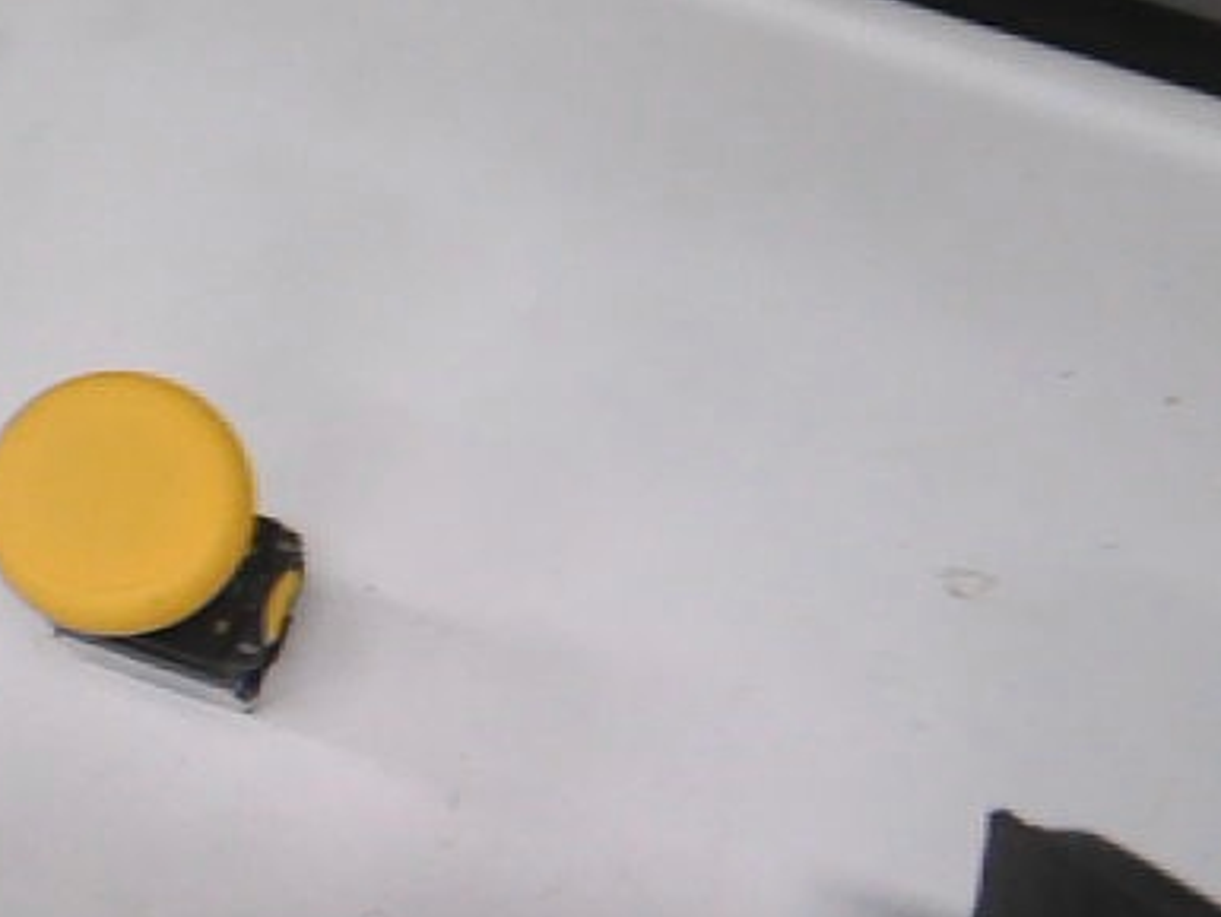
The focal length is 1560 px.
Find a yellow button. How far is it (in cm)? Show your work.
Position in the image: (118, 483)
Edge pixels: (117, 372), (117, 633)
Apparent size = 633 - 372 = 261 px
Real size ≈ 3.7 cm
Distance from the camera = focal length × real size / apparent size = 1560 × 3.7 / 261 = 22.1 cm
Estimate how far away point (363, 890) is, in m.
0.27
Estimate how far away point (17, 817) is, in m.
0.28
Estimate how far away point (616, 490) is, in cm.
29.2
